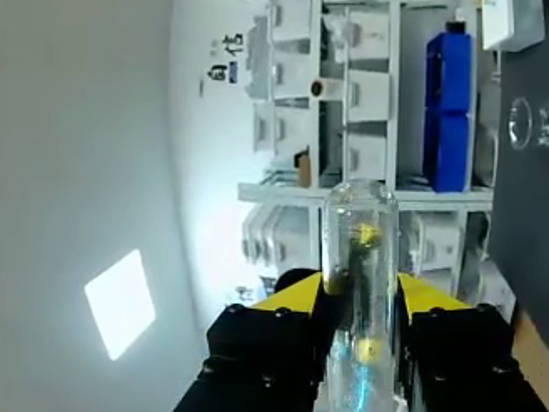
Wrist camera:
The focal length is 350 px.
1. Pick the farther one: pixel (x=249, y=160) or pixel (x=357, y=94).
Pixel (x=249, y=160).
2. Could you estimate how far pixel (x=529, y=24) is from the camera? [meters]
0.36 metres.
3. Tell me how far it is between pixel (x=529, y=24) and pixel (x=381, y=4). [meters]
1.77 metres.
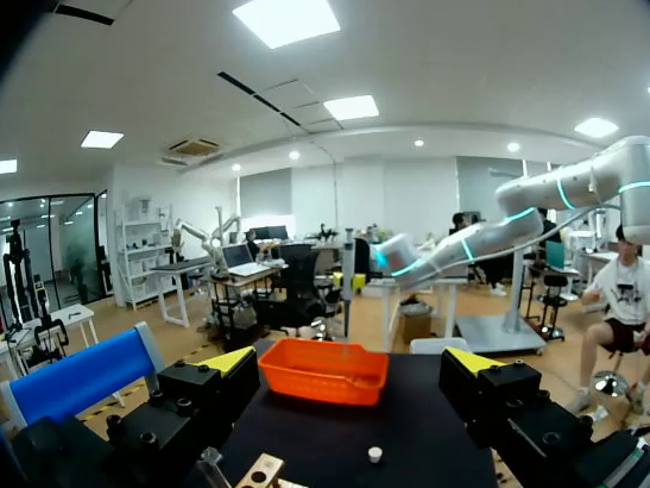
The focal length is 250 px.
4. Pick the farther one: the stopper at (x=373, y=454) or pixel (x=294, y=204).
Pixel (x=294, y=204).
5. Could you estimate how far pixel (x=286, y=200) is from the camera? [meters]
5.89 metres.
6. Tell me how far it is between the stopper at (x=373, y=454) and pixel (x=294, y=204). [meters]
5.74 metres.
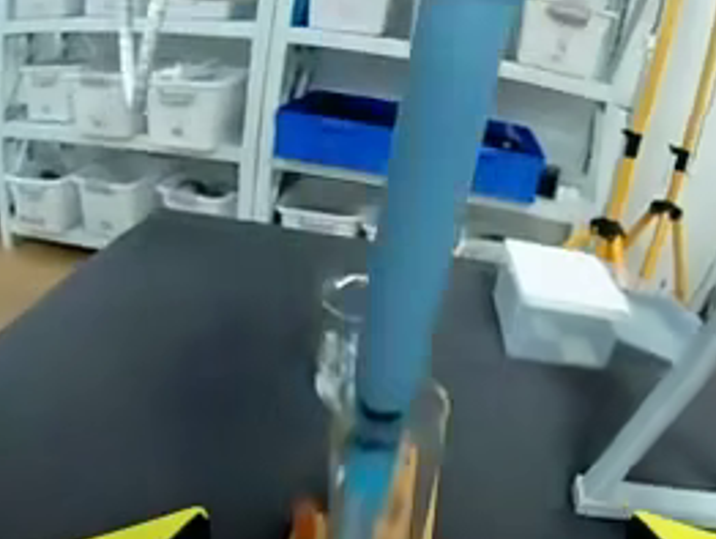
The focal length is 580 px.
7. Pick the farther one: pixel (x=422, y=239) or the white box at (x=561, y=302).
The white box at (x=561, y=302).
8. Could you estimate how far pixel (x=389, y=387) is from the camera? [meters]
0.09 metres.
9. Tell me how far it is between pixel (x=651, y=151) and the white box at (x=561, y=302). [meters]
1.98 metres.
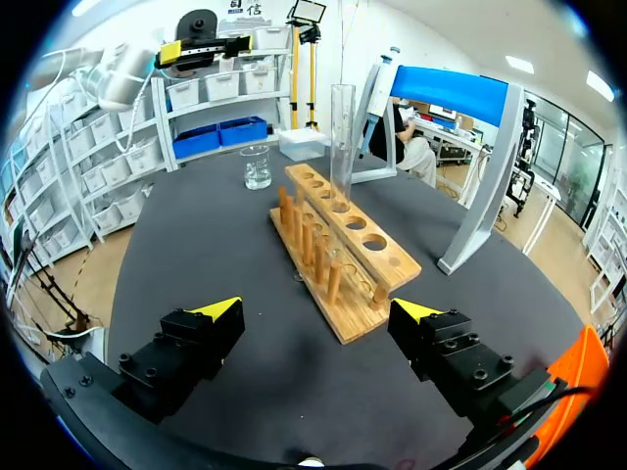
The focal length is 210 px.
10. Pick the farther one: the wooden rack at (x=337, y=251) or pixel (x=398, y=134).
Pixel (x=398, y=134).
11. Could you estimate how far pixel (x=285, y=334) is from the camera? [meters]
0.19 metres.
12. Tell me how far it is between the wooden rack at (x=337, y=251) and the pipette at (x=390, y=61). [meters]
0.33 metres.
